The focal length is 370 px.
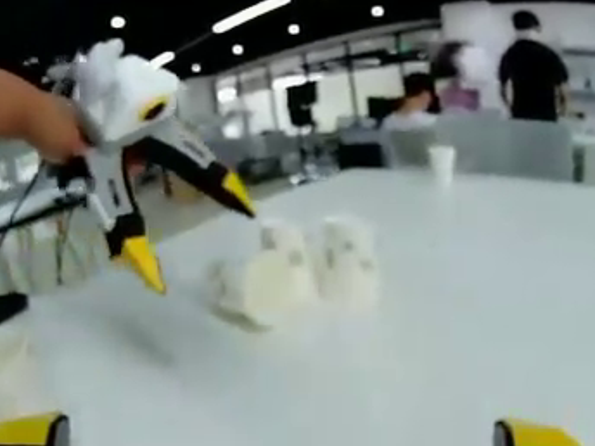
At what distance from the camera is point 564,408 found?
0.178 m

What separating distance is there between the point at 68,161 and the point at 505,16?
17.243 feet

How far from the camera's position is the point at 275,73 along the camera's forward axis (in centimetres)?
570.3

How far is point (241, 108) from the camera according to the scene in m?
5.778

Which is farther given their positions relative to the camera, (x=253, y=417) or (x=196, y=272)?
(x=196, y=272)

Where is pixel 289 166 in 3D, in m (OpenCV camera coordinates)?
(-0.121, -0.922, 5.950)

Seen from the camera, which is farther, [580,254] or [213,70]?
[213,70]

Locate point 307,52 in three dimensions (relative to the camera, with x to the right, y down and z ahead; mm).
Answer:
(187, -2848, 5641)

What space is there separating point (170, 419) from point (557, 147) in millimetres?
1066

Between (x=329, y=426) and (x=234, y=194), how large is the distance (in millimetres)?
226

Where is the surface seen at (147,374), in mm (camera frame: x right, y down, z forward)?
(-135, 135, 290)

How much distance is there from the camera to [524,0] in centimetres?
341.9

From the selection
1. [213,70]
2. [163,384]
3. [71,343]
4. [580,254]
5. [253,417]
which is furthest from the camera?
[213,70]

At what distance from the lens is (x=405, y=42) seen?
16.916 ft

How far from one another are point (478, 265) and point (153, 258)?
37.0 cm

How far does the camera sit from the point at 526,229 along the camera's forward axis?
0.512 metres

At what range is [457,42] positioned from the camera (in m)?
2.677

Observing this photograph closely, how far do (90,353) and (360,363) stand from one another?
0.910ft

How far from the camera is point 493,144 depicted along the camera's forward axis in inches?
37.12

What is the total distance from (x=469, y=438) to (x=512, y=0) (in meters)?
5.319

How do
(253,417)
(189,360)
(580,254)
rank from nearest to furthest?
1. (253,417)
2. (189,360)
3. (580,254)

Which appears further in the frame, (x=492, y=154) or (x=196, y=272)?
(x=492, y=154)

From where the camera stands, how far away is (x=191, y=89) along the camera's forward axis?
558.0cm
